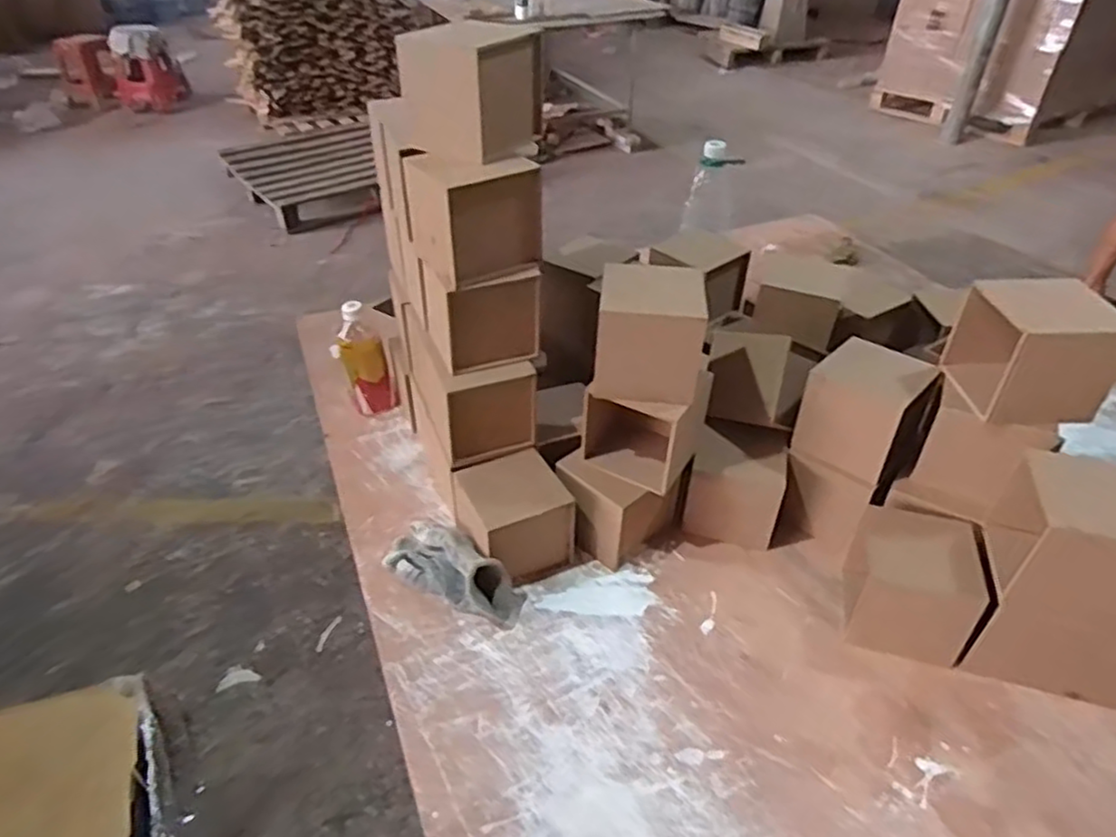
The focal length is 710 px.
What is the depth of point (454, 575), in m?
0.810
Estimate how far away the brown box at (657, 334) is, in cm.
77.9
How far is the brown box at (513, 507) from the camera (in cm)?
87.0
